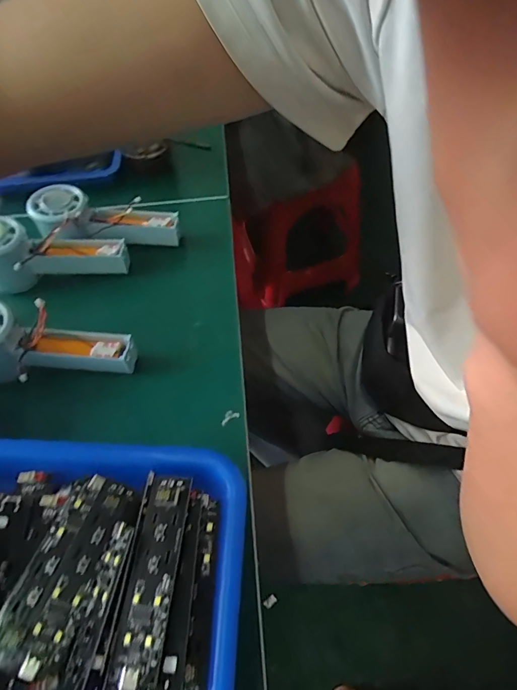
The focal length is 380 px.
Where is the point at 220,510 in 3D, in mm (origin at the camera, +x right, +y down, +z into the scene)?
(-23, 100, 230)

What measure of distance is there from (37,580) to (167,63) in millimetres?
318

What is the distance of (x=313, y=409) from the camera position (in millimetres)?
627

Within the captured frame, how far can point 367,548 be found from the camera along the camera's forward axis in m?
0.40

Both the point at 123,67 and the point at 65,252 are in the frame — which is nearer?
the point at 123,67

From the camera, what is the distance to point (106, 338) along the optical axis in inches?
13.29

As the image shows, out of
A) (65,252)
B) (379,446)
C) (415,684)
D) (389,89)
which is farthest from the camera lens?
(415,684)

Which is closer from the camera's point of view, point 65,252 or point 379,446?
point 65,252

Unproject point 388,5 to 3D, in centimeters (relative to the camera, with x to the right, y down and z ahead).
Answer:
(5.1, -13.4, 15.1)

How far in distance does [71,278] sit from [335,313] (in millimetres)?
370

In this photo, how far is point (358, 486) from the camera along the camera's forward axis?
17.32 inches

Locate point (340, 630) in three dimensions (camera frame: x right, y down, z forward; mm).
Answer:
(182, 633, 847)

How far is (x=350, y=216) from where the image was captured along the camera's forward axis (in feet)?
3.75

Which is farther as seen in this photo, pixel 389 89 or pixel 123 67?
pixel 123 67

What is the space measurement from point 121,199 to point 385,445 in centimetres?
44.1

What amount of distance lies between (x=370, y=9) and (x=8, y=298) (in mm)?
400

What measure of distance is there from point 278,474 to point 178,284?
0.28 m

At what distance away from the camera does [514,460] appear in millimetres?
136

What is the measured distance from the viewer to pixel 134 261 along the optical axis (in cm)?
42.4

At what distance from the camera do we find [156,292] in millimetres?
427

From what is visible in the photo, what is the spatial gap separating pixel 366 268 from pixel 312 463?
37.33 inches

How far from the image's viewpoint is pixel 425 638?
816mm

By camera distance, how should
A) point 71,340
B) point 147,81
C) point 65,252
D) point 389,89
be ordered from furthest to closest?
point 65,252
point 71,340
point 147,81
point 389,89
